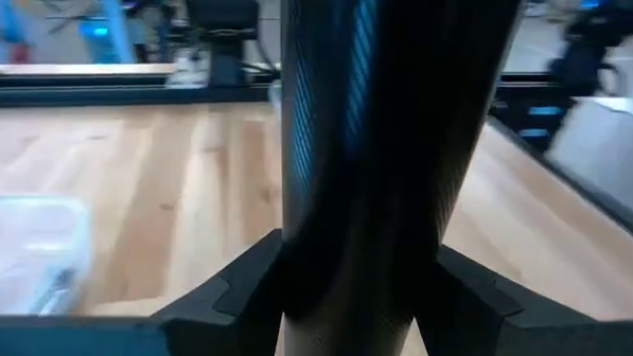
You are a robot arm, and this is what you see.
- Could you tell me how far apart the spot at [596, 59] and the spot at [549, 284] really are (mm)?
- The distance is about 503 mm.
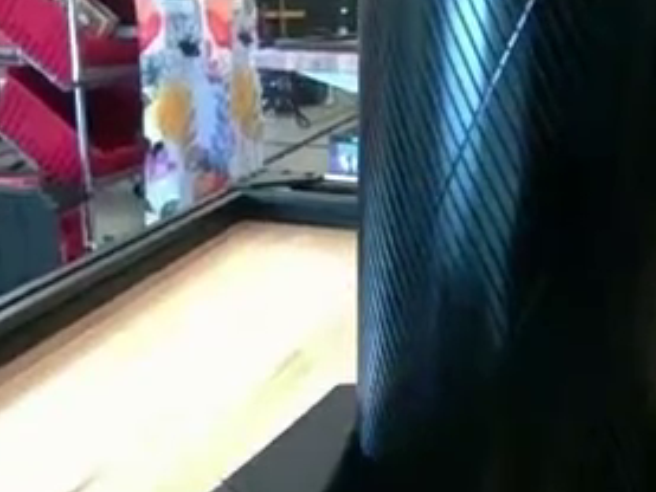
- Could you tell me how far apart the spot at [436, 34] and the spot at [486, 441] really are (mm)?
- The distance is about 39 mm.
